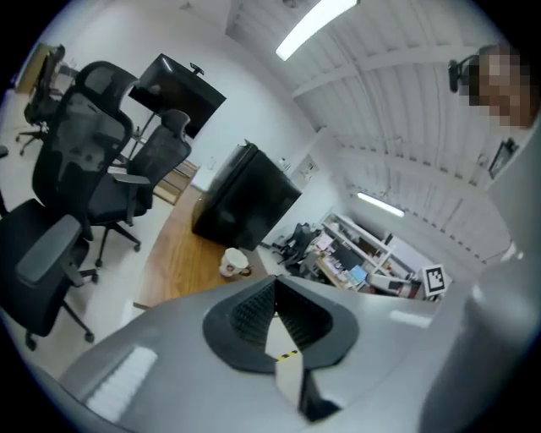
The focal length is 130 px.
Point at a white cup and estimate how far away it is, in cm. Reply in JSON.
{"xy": [235, 264], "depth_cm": 45.2}
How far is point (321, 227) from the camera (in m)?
1.813
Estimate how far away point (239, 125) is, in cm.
172.2
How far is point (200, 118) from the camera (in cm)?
125.8
